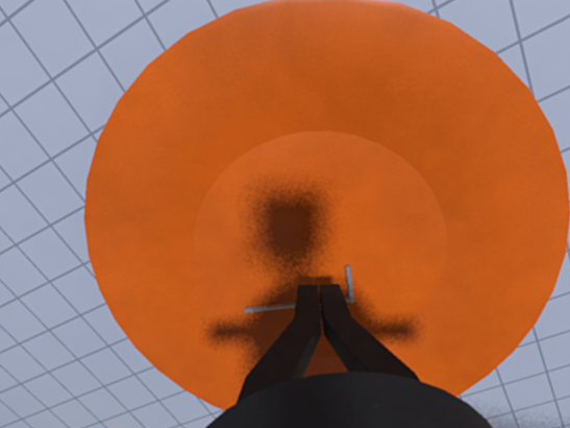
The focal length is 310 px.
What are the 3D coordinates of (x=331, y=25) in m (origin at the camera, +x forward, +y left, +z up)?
(0.131, -0.020, 0.078)

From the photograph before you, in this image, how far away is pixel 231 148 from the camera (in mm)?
163

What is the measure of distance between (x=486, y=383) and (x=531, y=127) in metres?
0.177

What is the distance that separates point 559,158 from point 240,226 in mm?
160

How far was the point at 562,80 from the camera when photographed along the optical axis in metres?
0.144

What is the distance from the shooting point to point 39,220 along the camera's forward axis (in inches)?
7.68

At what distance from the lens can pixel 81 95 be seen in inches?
6.56

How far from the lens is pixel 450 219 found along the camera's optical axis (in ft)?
0.547

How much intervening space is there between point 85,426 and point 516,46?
385 mm

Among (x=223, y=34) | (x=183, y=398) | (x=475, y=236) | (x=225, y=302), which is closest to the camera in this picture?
(x=223, y=34)

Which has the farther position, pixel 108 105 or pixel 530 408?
pixel 530 408

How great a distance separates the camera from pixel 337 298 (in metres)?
0.144

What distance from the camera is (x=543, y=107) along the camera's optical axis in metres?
0.148

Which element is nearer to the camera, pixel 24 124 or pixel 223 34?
pixel 223 34

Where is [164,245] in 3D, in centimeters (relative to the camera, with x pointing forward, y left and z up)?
(18.4, 6.9, -1.9)

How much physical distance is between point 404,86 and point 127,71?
133 millimetres

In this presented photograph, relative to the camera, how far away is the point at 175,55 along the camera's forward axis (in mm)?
140
